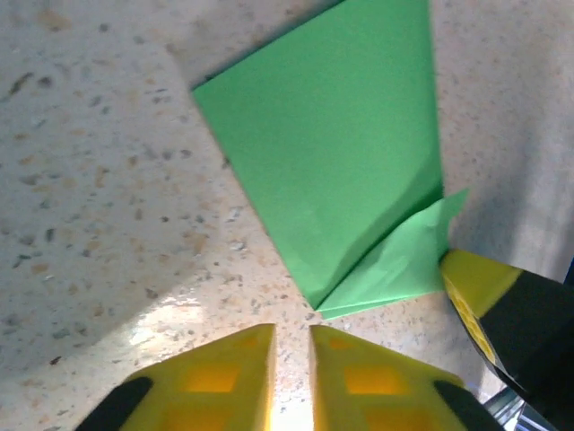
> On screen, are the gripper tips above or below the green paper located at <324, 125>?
In the image, the gripper tips are below the green paper located at <324, 125>.
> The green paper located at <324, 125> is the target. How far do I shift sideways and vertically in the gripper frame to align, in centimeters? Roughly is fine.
It's 1cm right and 5cm up.
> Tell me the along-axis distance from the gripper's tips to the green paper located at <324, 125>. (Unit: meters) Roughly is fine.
Something like 0.05m.
